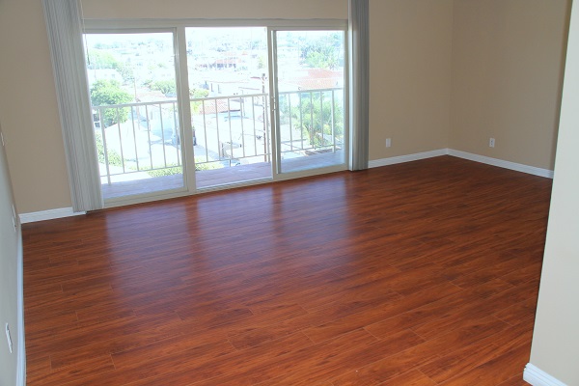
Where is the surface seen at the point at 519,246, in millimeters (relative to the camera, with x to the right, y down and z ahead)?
(1883, 438, 4062)

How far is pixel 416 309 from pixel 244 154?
13.3ft

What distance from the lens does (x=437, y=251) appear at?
4031 mm

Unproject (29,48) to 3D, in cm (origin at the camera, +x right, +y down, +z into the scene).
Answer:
(-245, -136, 467)

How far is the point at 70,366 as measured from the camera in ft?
8.73

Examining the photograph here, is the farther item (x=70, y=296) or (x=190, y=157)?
(x=190, y=157)

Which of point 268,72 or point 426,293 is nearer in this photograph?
point 426,293

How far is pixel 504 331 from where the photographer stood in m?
2.88

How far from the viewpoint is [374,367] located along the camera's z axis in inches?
102

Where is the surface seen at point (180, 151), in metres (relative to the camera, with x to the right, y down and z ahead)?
(-1.24, -0.48, 5.66)

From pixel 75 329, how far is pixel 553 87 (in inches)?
220

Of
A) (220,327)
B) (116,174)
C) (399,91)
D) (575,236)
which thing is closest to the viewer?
(575,236)

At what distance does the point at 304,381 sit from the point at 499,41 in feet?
17.9

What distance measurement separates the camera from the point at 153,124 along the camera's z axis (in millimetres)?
5699

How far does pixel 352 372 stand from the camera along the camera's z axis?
2.55 m

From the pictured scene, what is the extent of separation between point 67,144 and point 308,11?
3101mm

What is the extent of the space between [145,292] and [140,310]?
25 cm

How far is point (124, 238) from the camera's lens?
4.49 meters

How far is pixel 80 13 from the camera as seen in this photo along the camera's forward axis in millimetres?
4770

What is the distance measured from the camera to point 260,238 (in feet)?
14.5

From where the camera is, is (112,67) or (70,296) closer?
(70,296)

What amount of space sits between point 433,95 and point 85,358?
592 centimetres

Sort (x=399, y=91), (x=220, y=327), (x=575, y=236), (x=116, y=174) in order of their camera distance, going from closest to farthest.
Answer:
(x=575, y=236)
(x=220, y=327)
(x=116, y=174)
(x=399, y=91)
